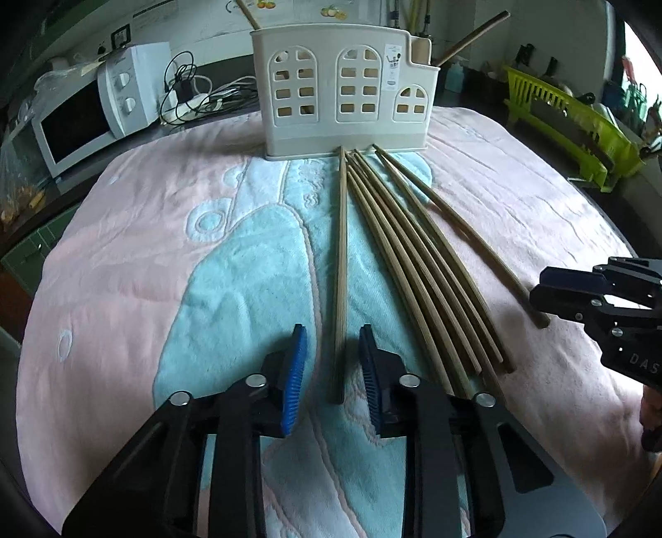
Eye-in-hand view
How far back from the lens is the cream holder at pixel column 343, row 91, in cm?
20.4
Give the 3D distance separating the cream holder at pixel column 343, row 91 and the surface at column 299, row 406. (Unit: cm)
25.6
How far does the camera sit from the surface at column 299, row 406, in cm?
10.7
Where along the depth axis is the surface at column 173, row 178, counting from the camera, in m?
0.236
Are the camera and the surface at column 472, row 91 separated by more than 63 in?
no
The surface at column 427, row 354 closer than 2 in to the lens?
no
